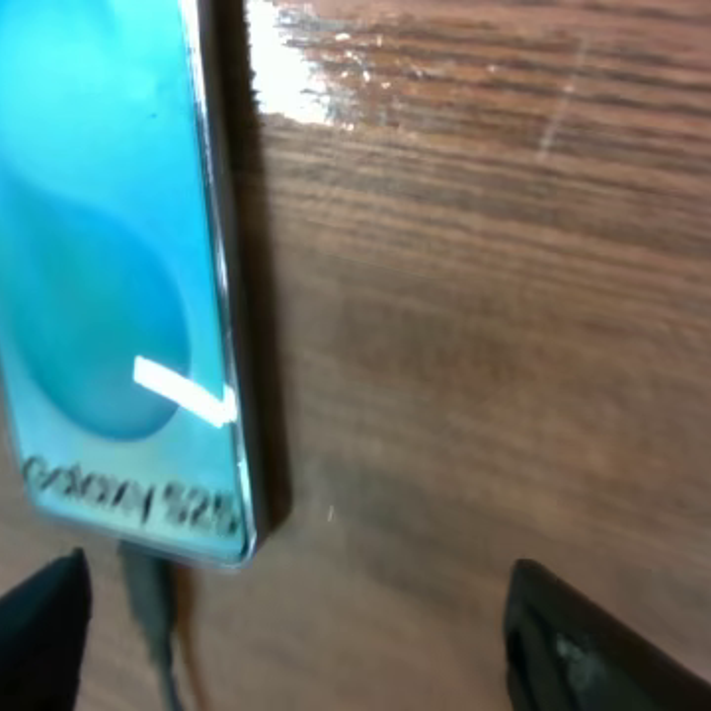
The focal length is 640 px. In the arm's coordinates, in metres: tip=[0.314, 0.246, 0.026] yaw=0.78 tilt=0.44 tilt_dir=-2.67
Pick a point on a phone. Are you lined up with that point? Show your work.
Phone: pixel (74, 79)
Where the gripper would land: (369, 486)
Error right in the picture ≈ -0.057 m
Error up in the picture ≈ 0.075 m
Picture right, in the arm's axes = (cos(yaw), sin(yaw)) = (cos(0.78), sin(0.78)) = (0.711, 0.703)
Picture up, in the arm's axes = (-sin(yaw), cos(yaw)) = (-0.703, 0.711)
Move = error right × picture right + error up × picture up = -0.057 × (0.711, 0.703) + 0.075 × (-0.703, 0.711) = (-0.093, 0.013) m
Goal = tip + move = (0.314, 0.246) + (-0.093, 0.013) = (0.221, 0.259) m
Distance to move = √((-0.093)² + 0.013²) = 0.094 m
Lined up (within 0.02 m)? 0.094 ≥ 0.02, so no
